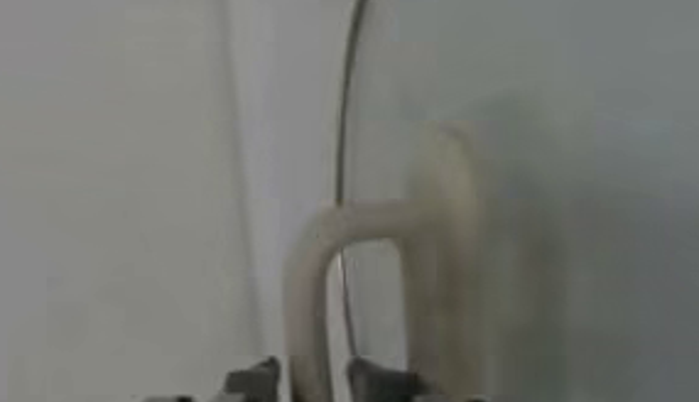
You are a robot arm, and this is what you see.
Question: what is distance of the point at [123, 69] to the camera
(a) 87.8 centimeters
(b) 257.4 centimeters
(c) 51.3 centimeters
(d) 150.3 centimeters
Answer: c

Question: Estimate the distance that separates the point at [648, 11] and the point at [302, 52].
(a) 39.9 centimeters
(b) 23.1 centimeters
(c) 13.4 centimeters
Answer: b

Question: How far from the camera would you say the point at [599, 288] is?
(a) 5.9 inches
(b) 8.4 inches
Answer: b

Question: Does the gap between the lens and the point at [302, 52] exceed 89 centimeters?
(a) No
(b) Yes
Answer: a

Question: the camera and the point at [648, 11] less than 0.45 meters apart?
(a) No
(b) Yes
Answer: b

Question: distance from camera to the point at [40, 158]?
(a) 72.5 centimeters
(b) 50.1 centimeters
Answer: b

